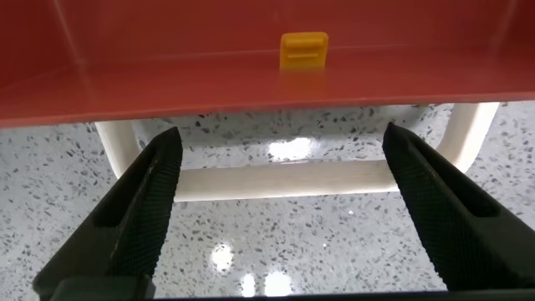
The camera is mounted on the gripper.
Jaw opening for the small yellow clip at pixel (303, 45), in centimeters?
1.6 centimeters
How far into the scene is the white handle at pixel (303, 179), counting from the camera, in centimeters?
11.8 centimeters
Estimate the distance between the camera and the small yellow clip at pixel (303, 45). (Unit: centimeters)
9.4 centimeters
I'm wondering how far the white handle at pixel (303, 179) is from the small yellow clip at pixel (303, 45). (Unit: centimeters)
5.5 centimeters
